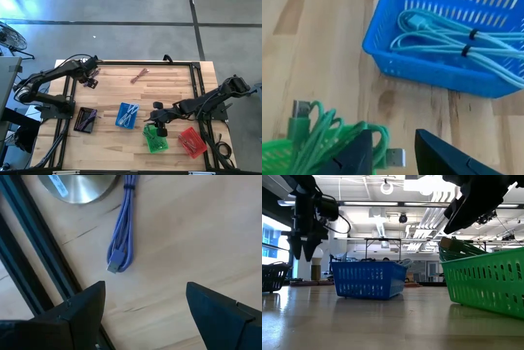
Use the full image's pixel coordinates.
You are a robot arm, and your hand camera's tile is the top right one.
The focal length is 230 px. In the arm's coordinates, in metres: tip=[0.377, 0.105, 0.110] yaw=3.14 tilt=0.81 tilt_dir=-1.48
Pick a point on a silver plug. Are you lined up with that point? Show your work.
Silver plug: pixel (395, 156)
Spot straight below the gripper: (398, 156)
Error right in the image ≈ -0.002 m
Error up in the image ≈ 0.001 m
Image right, in the arm's axes = (cos(yaw), sin(yaw)) = (cos(3.14), sin(3.14)) = (-1.000, 0.002)
Image up, in the arm's axes = (-sin(yaw), cos(yaw)) = (-0.002, -1.000)
Move = error right × image right + error up × image up = -0.002 × (-1.000, 0.002) + 0.001 × (-0.002, -1.000) = (0.002, -0.001) m
Target = tip + move = (0.377, 0.105) + (0.002, -0.001) = (0.379, 0.104) m
Distance to move = √(0.002² + (-0.001)²) = 0.002 m
Lined up (within 0.02 m)? 0.002 < 0.02, so yes
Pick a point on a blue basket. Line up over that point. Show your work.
Blue basket: pixel (455, 28)
Spot straight below the gripper: (398, 156)
Error right in the image ≈ 0.066 m
Error up in the image ≈ 0.141 m
Image right, in the arm's axes = (cos(yaw), sin(yaw)) = (cos(3.14), sin(3.14)) = (-1.000, 0.002)
Image up, in the arm's axes = (-sin(yaw), cos(yaw)) = (-0.002, -1.000)
Move = error right × image right + error up × image up = 0.066 × (-1.000, 0.002) + 0.141 × (-0.002, -1.000) = (-0.066, -0.141) m
Target = tip + move = (0.377, 0.105) + (-0.066, -0.141) = (0.311, -0.036) m
Distance to move = √((-0.066)² + (-0.141)²) = 0.156 m
Lined up already (within 0.02 m)? 0.156 ≥ 0.02, so no
